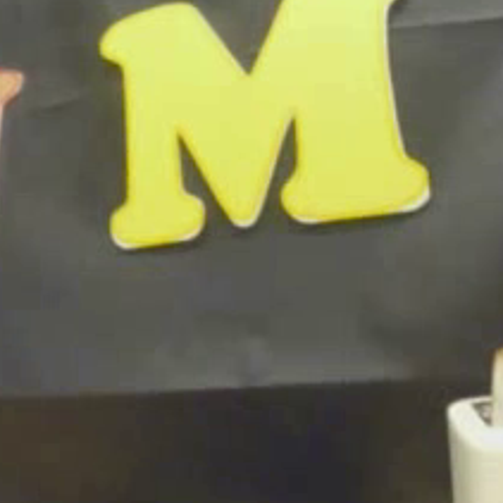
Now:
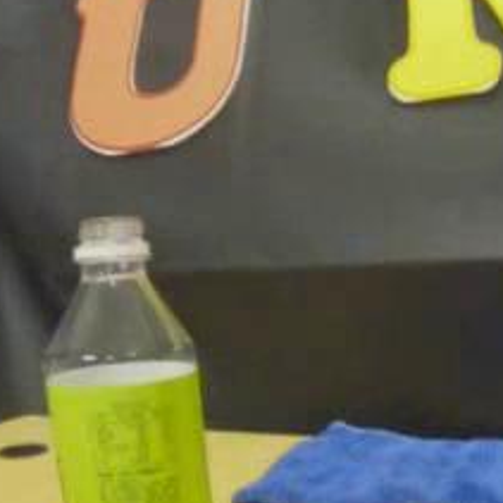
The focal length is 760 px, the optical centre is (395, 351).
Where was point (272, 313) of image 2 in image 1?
[23, 433]
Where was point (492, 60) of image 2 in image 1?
[195, 211]
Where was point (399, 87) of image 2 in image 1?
[119, 234]
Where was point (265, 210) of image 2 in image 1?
[12, 342]
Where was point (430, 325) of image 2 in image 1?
[151, 441]
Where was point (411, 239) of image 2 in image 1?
[130, 369]
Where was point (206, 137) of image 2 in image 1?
out of view
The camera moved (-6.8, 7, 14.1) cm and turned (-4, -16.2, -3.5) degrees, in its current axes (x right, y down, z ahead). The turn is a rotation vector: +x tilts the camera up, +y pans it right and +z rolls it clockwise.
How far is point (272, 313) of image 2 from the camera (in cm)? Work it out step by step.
Same point in image 1: (23, 433)
Lens distortion: too large to triangulate
Depth ≈ 75.3 cm
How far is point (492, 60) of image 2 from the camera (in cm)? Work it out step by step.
Same point in image 1: (195, 211)
Lens distortion: too large to triangulate
Depth ≈ 64.7 cm
